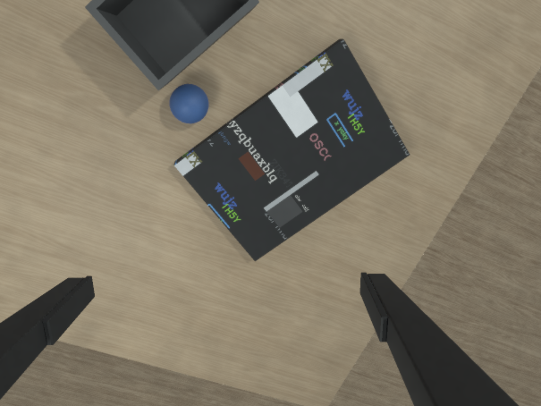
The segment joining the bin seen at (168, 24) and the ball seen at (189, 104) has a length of 84 millimetres.
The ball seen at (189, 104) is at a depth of 401 millimetres.
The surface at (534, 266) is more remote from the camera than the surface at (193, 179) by 1140 millimetres.
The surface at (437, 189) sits 512 millimetres from the camera.
